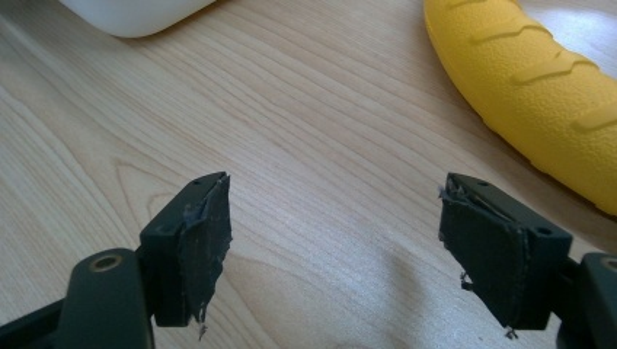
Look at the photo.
Relative to the camera, is the spot at (411, 178) nearer than the spot at (35, 54)?
Yes
Relative to the camera, is the spot at (85, 63) nearer than the spot at (581, 157)?
No
Relative to the camera, is the spot at (172, 217) nearer than the spot at (299, 255)?
Yes
is the camera less than 0.09 metres away from the spot at (614, 153)
No
What's the distance between the spot at (411, 178) and the spot at (581, 157)? In meters, please.
0.062
Estimate the real-world distance between the spot at (299, 255) and the spot at (35, 54). In meters, please.
0.210
What's the spatial distance between the spot at (172, 217) and the spot at (614, 153)? In meters, please.
0.144
